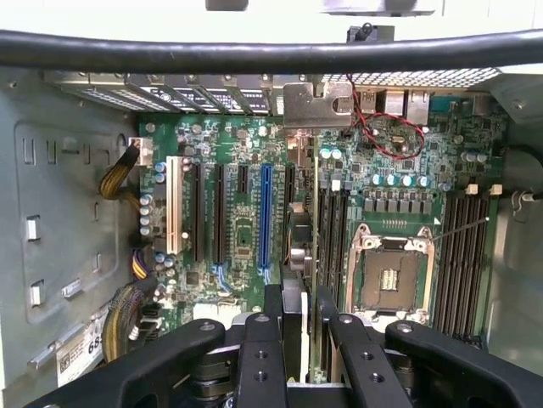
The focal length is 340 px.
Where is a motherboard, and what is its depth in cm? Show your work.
Pixel: (226, 182)
Opposite edges: (140, 211), (496, 214)
Size in pixels = √((496 − 140)² + (214 − 211)²) = 356 px
Real size ≈ 31.7 cm
Distance = focal length × real size ÷ size in pixels = 340 × 31.7 ÷ 356 = 30.3 cm
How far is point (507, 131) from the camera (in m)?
0.286
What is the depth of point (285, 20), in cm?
13.7
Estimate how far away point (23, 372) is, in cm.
18.3
